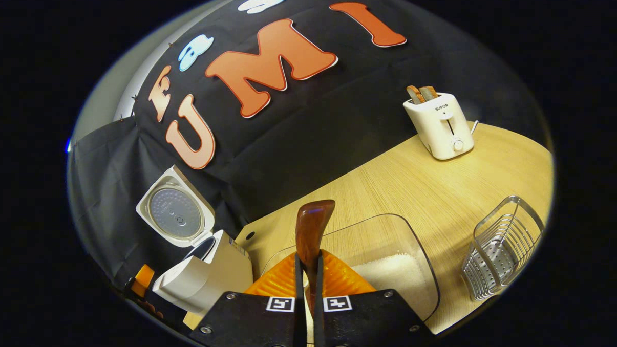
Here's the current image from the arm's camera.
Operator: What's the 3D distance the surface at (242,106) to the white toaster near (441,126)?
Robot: About 27.0 inches.
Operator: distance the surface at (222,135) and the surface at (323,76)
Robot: About 20.0 inches.
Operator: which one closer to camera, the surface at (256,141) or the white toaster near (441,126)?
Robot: The white toaster near (441,126).
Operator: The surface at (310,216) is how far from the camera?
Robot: About 4.1 inches.
